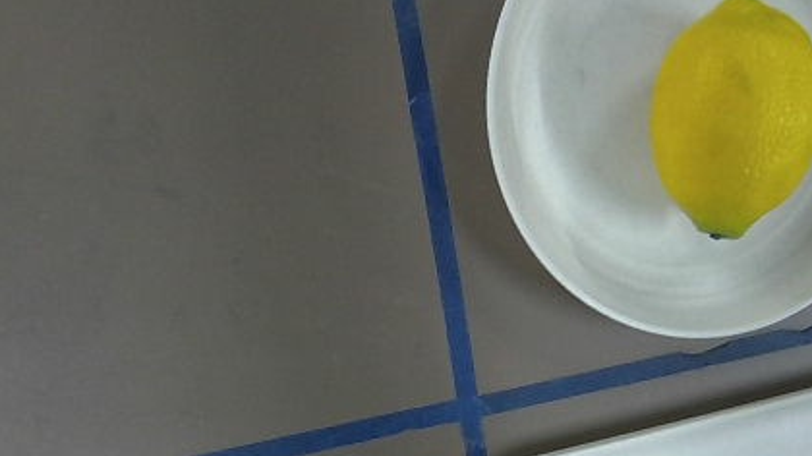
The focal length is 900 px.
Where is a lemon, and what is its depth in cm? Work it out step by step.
Pixel: (737, 109)
Endpoints: (677, 38), (796, 186)
Span in the image = sqrt((796 - 677)^2 + (186 - 38)^2) = 190 px
True span ≈ 7.3 cm
Distance from the camera = focal length * true span / span in the image = 900 * 7.3 / 190 = 34.6 cm
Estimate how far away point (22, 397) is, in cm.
36.2
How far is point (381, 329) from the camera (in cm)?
38.6
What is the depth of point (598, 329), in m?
0.41
